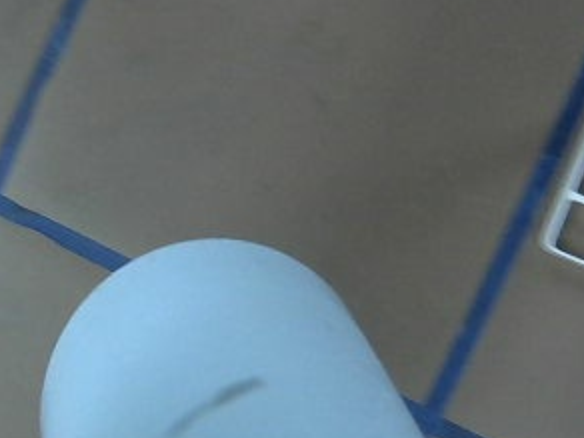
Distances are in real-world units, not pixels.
Measured point to point, the point at (211, 63) and the point at (11, 377) are 18.5 cm apart.
The camera is separated from the point at (87, 253) by 45.5 cm.
The real-world distance between the point at (27, 219) and the point at (87, 253) is approximately 3.5 cm.
